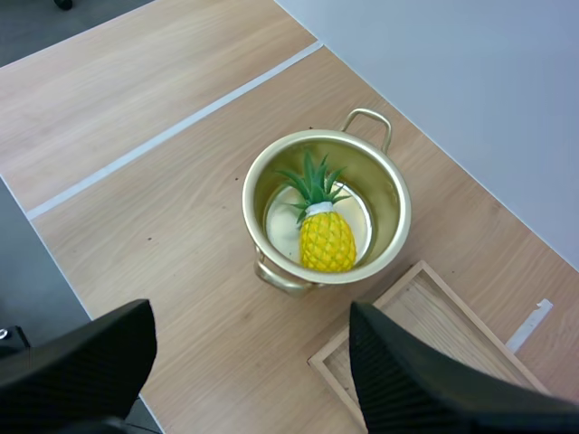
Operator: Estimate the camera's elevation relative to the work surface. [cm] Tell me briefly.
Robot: It's 38.0 centimeters up.
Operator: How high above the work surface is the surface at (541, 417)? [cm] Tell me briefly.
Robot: It's 32.4 centimeters up.
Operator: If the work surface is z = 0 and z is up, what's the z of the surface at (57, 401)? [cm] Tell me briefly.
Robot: Its height is 29.8 centimeters.
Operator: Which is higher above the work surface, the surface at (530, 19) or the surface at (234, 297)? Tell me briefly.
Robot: It's the surface at (530, 19).
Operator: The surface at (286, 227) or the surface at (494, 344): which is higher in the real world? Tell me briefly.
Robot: The surface at (494, 344) is higher.
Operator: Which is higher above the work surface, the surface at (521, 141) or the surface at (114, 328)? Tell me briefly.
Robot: It's the surface at (114, 328).
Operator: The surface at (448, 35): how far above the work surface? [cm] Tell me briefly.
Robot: It's 13.0 centimeters up.
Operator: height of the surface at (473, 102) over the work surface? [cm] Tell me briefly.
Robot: Its height is 8.5 centimeters.
